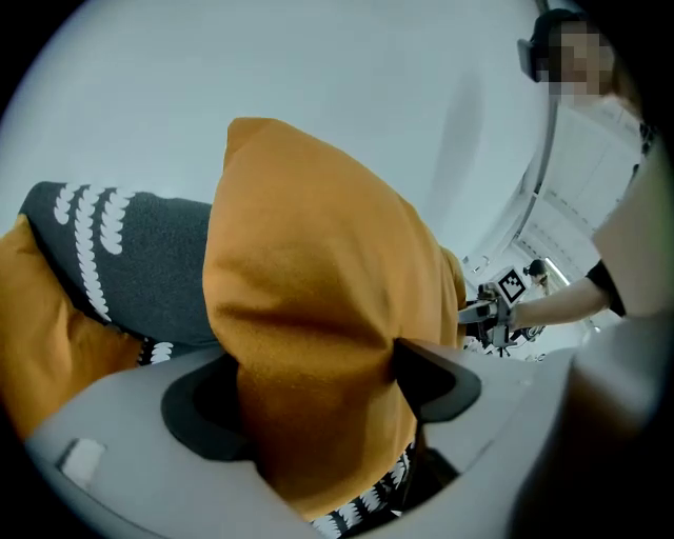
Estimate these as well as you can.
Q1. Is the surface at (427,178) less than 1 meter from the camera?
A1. Yep.

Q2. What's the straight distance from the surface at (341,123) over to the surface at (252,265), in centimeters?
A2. 36.1 centimeters or so.

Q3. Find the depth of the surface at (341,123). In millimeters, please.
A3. About 260 millimeters from the camera.

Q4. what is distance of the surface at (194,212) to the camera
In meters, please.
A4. About 0.205 meters.

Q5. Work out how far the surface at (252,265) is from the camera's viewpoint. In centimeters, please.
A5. The surface at (252,265) sits about 6.9 centimeters away.

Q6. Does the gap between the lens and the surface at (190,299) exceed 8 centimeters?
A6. Yep.

